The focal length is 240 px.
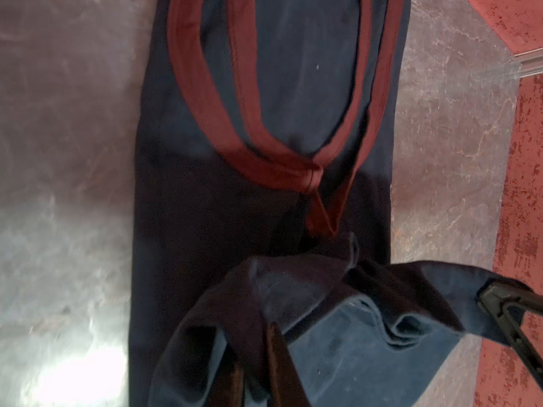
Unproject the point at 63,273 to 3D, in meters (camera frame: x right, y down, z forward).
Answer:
(-0.109, 0.034, 0.121)

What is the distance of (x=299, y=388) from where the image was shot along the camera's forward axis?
2.60 inches

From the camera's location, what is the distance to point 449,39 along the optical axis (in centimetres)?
32.2

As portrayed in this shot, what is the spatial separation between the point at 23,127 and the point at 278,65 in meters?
0.149

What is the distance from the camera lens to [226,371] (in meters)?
0.070

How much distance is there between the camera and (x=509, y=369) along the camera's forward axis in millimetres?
537

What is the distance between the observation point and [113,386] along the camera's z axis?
14.1 cm

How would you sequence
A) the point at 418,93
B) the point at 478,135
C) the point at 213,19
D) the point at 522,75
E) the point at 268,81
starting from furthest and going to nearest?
the point at 522,75
the point at 478,135
the point at 418,93
the point at 268,81
the point at 213,19

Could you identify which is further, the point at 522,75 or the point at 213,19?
the point at 522,75

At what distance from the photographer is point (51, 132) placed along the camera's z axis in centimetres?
11.2

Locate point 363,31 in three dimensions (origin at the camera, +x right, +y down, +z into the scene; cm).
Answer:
(8.0, -14.2, 21.7)

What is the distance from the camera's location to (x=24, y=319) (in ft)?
0.375

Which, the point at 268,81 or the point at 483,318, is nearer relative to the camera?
the point at 268,81

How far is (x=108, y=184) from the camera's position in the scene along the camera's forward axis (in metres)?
0.128

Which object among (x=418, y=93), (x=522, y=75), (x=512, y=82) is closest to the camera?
(x=418, y=93)

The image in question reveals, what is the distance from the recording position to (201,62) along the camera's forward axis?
0.133 meters

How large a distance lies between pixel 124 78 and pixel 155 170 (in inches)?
1.94

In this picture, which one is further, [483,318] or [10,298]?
[483,318]

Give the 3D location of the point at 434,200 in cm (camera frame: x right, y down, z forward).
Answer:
(21.8, -0.4, 34.4)

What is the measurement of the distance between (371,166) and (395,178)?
0.062 metres

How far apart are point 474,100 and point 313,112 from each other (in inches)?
13.41

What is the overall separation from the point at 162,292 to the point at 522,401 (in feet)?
2.438
